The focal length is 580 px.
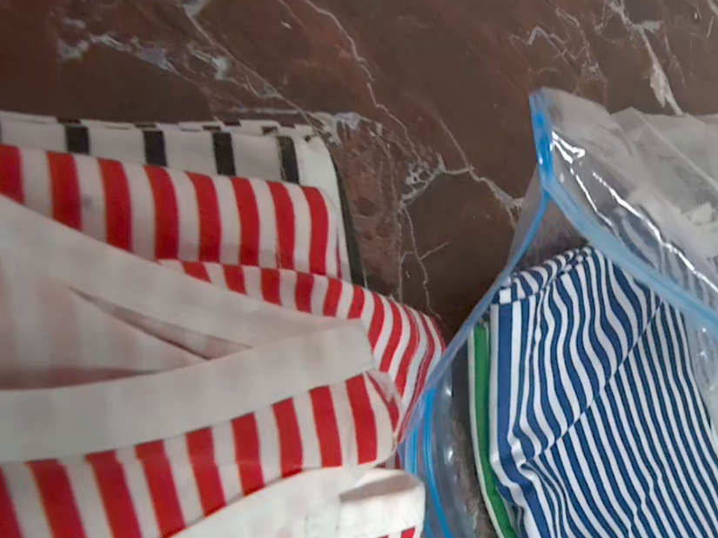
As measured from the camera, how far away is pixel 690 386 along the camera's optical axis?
0.959 ft

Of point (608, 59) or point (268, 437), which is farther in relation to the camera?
point (608, 59)

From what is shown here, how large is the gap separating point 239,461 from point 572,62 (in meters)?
0.261

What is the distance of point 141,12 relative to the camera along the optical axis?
20.0cm

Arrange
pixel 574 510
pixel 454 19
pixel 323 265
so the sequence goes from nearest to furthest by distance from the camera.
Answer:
pixel 323 265, pixel 574 510, pixel 454 19

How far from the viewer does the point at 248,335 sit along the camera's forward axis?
0.141 meters

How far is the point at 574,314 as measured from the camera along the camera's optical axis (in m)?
0.248

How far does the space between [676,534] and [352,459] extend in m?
0.218

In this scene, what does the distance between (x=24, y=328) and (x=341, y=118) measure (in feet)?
0.448

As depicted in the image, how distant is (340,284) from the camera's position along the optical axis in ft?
0.559

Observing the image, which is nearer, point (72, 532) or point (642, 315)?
point (72, 532)

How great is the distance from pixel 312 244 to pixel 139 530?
0.076 meters

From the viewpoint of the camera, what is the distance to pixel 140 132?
7.21 inches

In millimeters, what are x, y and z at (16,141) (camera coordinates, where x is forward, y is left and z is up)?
(166, 78, 28)

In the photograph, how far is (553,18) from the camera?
29.9 cm

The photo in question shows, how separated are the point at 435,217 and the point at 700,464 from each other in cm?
20.1

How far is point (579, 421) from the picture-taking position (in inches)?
9.76

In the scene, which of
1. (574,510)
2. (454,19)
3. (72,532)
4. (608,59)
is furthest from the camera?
(608,59)

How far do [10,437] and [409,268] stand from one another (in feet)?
0.468

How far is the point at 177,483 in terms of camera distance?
13.7 cm

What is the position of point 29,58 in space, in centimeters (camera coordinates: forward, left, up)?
(18.4, 8.3, 5.1)

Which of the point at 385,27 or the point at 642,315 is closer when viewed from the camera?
the point at 385,27

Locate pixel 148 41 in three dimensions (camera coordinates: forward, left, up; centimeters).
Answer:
(19.9, 5.9, 6.2)
